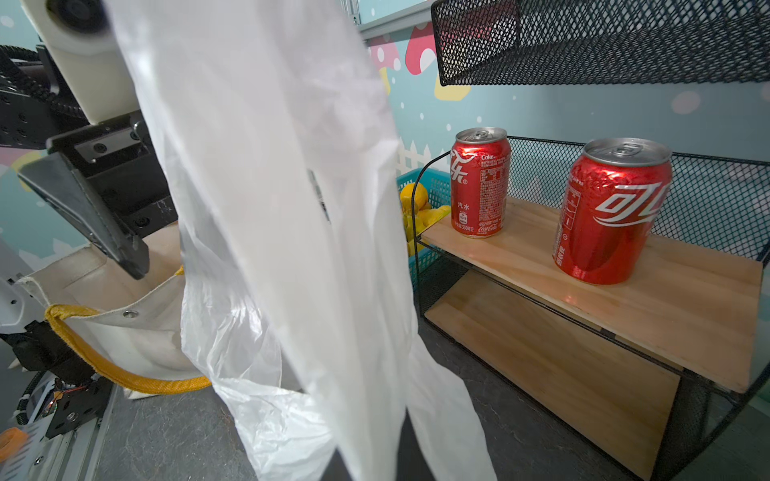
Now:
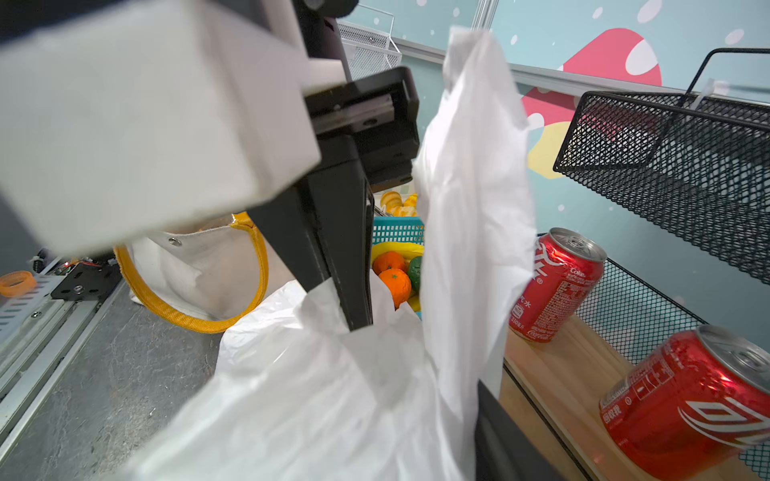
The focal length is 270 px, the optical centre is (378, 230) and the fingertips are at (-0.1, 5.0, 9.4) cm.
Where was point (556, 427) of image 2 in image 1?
[529, 293]
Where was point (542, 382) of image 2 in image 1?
[507, 265]
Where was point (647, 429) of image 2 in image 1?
[587, 250]
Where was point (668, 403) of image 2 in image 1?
[587, 218]
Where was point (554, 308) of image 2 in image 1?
[486, 198]
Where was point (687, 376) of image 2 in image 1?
[588, 188]
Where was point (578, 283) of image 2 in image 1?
[493, 166]
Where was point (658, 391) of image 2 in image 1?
[577, 214]
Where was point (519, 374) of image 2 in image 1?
[484, 268]
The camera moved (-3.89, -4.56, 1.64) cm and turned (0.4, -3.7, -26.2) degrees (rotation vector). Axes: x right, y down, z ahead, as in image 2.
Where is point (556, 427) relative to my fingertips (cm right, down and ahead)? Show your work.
In image 1: (529, 293)
Lens distortion: small, but non-square pixels can throw off triangulation
Depth by eye ≈ 24.6 cm
Right of the camera ≈ 16.3 cm
Down from the camera ≈ 16.9 cm
From the fingertips = (right, down, depth) - fingertips = (16.3, 16.9, 24.6) - (-0.1, 5.0, 9.4) = (16.4, 11.9, 15.2) cm
Would closing now pinch that exact spot? no
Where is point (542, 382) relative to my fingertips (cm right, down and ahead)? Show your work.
In image 1: (507, 265)
Lens distortion: small, but non-square pixels can throw off triangulation
Depth by eye ≈ 27.5 cm
Right of the camera ≈ 16.7 cm
Down from the camera ≈ 14.6 cm
From the fingertips = (right, down, depth) - fingertips = (16.7, 14.6, 27.5) - (-0.1, 5.0, 9.4) = (16.8, 9.6, 18.1) cm
Would closing now pinch that exact spot? no
